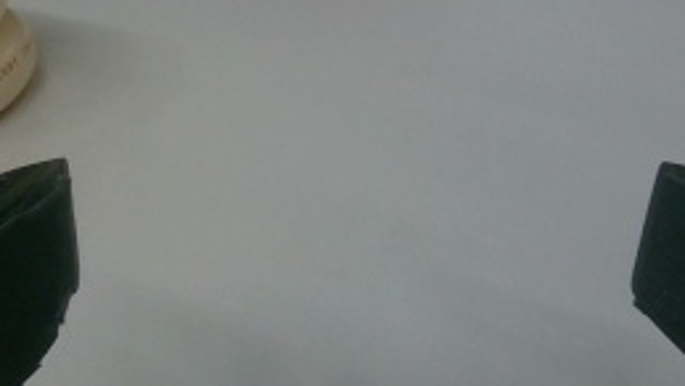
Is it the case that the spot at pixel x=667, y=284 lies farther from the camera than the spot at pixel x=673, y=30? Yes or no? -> No
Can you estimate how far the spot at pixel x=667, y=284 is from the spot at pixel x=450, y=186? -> 122 millimeters
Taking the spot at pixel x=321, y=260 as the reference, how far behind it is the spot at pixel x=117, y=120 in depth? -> 56 millimeters
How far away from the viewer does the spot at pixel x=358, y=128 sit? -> 233 millimeters
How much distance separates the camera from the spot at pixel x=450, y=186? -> 208 millimeters
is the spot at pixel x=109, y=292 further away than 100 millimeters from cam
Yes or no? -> Yes
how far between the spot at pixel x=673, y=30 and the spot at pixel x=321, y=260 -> 206 millimeters
